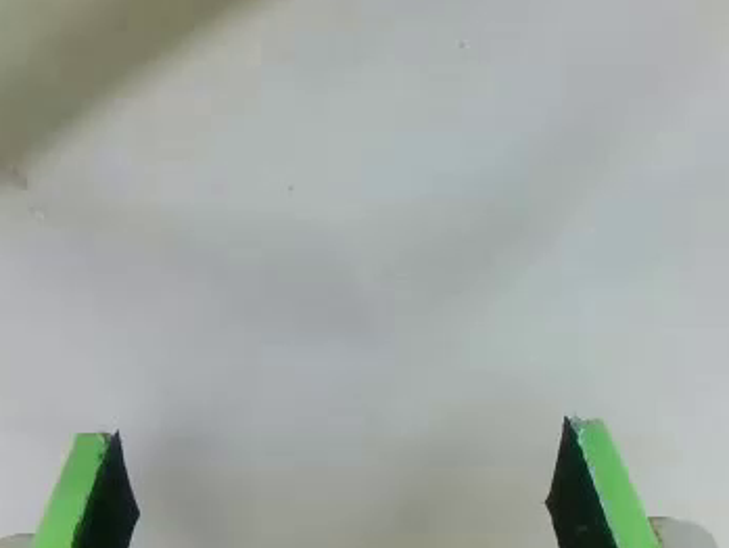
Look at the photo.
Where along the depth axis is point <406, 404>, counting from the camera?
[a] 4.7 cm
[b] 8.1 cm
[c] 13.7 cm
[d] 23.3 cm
d
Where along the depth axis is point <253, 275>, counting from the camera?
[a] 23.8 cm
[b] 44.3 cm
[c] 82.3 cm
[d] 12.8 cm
a
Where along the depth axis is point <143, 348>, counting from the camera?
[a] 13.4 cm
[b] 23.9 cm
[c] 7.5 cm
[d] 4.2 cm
b
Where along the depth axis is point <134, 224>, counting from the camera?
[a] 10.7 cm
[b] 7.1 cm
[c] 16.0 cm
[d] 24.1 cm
d
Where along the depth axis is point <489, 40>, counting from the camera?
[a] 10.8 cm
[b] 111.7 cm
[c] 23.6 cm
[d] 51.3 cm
c
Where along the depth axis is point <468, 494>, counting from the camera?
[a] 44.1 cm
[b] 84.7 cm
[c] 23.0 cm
c
